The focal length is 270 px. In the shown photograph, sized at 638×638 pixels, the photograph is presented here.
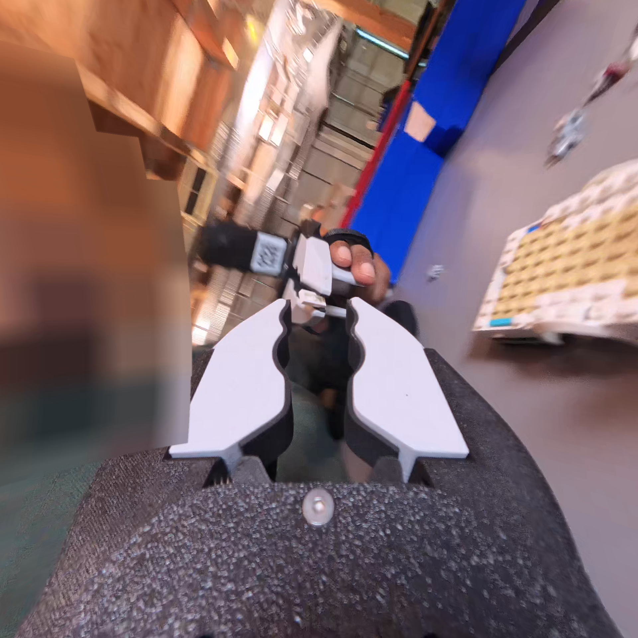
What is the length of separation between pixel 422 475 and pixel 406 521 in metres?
0.015

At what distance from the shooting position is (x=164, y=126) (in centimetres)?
317.8

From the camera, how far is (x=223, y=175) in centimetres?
395.8

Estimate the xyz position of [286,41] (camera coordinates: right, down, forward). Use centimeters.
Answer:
(-48.6, -416.2, 401.7)

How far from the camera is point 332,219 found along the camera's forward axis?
1.392m

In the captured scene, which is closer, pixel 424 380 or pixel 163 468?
pixel 163 468

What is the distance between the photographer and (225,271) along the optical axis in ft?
16.267

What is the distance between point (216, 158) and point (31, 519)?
455.1 cm

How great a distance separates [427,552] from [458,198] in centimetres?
37.1

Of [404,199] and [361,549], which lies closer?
[361,549]

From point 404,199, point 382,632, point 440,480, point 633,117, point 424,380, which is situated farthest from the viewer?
point 404,199

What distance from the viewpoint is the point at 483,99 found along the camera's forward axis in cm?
41.7

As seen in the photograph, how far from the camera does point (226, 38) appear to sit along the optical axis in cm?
353.8

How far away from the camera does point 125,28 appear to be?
2.556 m

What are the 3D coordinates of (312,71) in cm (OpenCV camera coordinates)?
(-10.7, -430.8, 466.8)

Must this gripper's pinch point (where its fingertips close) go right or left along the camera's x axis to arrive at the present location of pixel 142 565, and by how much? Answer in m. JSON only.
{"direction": "left", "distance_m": 0.028}

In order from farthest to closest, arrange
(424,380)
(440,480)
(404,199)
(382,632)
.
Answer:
(404,199)
(424,380)
(440,480)
(382,632)

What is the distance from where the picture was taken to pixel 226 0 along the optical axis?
3312 millimetres

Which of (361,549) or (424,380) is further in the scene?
(424,380)

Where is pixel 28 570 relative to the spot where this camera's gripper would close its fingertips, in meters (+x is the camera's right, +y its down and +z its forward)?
(-0.160, 0.147, 0.003)

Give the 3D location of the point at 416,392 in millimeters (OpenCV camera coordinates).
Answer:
(28, 21, 77)

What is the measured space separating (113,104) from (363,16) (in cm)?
319.0

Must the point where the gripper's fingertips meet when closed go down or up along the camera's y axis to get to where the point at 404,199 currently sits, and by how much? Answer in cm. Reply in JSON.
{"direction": "up", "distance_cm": 19.2}

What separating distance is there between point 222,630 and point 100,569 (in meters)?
0.025

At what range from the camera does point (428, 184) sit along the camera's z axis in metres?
0.467

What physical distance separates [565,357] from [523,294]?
0.032 meters

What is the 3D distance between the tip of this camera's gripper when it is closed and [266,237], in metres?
0.156
